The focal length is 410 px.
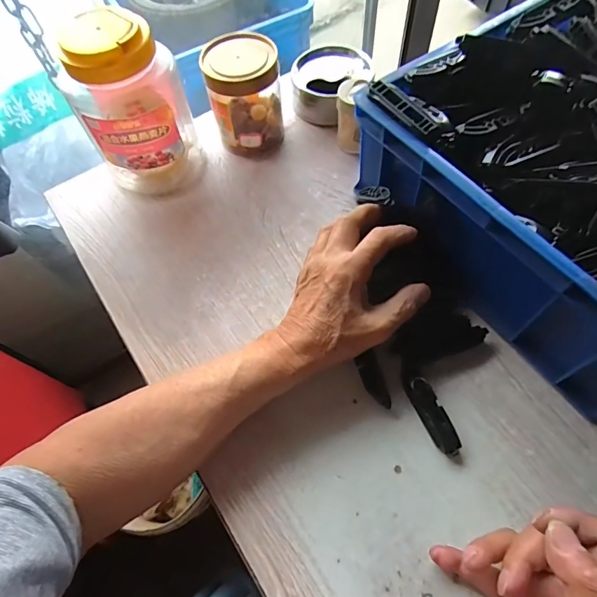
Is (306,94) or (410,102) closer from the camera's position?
(410,102)

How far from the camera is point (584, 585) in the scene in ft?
0.744

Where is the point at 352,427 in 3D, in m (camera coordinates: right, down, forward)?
(0.048, 0.114, 0.362)

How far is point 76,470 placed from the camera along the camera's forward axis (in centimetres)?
28.1

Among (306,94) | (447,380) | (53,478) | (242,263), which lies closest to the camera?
(53,478)

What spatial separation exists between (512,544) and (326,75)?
0.530 meters

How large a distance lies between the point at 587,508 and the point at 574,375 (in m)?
0.102

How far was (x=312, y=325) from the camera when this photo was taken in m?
0.339

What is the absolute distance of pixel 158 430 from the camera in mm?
306

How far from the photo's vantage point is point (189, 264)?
45.4 cm

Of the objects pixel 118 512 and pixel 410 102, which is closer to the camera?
pixel 118 512

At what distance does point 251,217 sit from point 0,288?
24.76 inches

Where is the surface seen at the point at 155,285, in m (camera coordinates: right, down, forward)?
(-0.154, -0.014, 0.443)

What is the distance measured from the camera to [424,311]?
0.394m

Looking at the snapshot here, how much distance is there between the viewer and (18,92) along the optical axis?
912 millimetres

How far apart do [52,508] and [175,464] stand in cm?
8.1

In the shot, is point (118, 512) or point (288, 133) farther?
point (288, 133)

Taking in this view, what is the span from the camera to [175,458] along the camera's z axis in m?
0.308

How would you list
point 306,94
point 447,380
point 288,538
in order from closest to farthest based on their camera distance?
point 288,538 < point 447,380 < point 306,94

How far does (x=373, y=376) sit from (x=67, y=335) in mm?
894

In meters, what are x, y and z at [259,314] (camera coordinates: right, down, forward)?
(-0.040, 0.017, 0.418)

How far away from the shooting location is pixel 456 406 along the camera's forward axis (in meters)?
0.365

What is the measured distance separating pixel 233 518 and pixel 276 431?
76 millimetres
